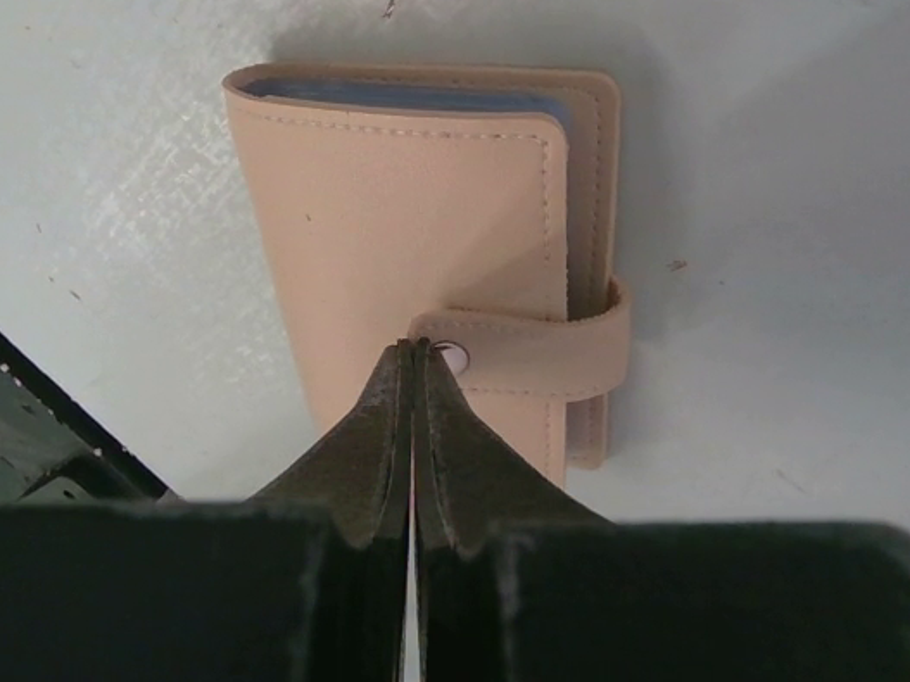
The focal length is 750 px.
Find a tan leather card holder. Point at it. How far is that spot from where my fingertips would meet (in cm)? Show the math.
Where the fingertips would meet: at (412, 359), depth ~ 14.9 cm
Tan leather card holder: at (432, 171), depth ~ 13.1 cm
Forward = object depth - fingertip depth = 13.1 - 14.9 = -1.8 cm
Right of the fingertips ~ 0.4 cm
Down from the fingertips ~ -3.5 cm
Distance = sqrt(forward**2 + right**2 + down**2) = sqrt((-1.8)**2 + 0.4**2 + (-3.5)**2) = 4.0 cm
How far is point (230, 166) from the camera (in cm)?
18.0
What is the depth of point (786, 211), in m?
0.135
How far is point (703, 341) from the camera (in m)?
0.158
